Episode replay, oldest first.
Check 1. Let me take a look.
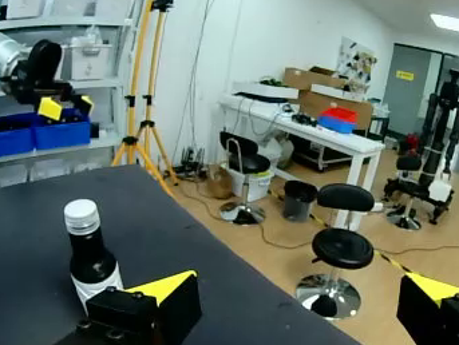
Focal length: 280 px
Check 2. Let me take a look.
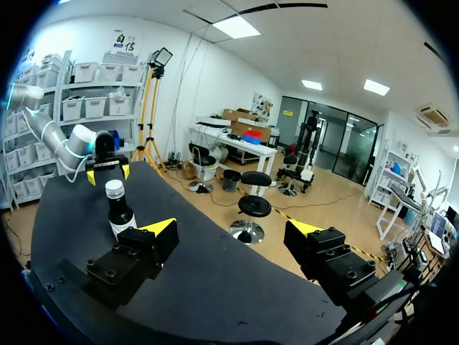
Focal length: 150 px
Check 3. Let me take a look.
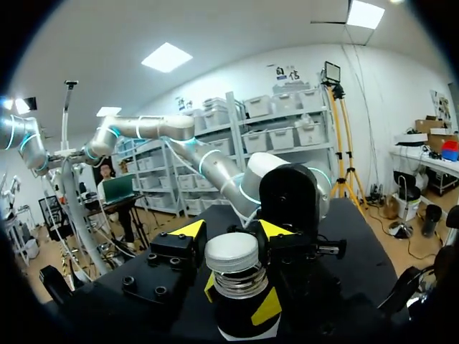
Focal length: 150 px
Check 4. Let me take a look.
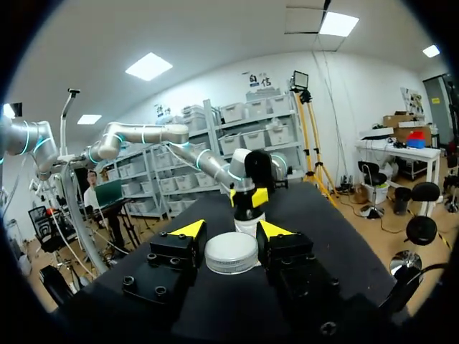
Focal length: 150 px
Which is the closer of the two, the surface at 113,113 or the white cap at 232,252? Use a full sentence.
Of the white cap at 232,252 and the surface at 113,113, the one nearer the lens is the white cap at 232,252.
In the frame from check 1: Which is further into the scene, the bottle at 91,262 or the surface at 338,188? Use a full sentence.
Between the bottle at 91,262 and the surface at 338,188, the one lying at greater depth is the surface at 338,188.
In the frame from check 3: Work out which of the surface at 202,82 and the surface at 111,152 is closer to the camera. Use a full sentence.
Of the surface at 111,152 and the surface at 202,82, the one nearer the lens is the surface at 111,152.
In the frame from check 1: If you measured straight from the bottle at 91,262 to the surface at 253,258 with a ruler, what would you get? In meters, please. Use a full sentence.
Going straight from the bottle at 91,262 to the surface at 253,258 covers 1.53 meters.
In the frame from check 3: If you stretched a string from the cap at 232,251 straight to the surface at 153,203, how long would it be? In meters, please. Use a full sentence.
From the cap at 232,251 to the surface at 153,203 it is 3.36 meters.
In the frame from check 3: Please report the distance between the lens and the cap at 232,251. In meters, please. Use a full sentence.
The distance between the lens and the cap at 232,251 is 0.09 meters.
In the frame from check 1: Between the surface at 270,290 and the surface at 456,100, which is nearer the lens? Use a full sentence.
Of the surface at 456,100 and the surface at 270,290, the one in front from the camera's view is the surface at 270,290.
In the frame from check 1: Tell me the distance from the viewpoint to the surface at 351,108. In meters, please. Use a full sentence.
The camera's distance to the surface at 351,108 comes out to 2.93 meters.
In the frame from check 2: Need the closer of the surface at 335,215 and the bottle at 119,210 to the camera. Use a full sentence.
In the comparison between the surface at 335,215 and the bottle at 119,210, the closer to the camera is the bottle at 119,210.
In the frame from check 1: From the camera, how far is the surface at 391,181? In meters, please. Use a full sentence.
The surface at 391,181 is at a depth of 2.63 meters.
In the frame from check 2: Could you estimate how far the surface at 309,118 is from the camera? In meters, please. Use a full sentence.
The surface at 309,118 has a depth from the camera of 2.60 meters.
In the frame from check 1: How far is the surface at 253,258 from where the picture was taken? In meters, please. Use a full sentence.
The surface at 253,258 sits 1.74 meters from the camera.
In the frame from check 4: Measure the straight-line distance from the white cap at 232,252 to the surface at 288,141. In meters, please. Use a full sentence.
In the real scene, the white cap at 232,252 and the surface at 288,141 are separated by 1.96 meters, point to point.
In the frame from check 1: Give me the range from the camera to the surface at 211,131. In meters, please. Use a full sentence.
In camera coordinates, the surface at 211,131 has a depth of 2.98 meters.
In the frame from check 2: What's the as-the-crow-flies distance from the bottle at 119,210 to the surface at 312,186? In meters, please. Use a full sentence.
A straight line from the bottle at 119,210 to the surface at 312,186 would be 3.64 meters long.
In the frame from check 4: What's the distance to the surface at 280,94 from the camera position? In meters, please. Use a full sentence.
The surface at 280,94 lies at roughly 2.15 meters from the camera.
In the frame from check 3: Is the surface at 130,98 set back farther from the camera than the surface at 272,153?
yes
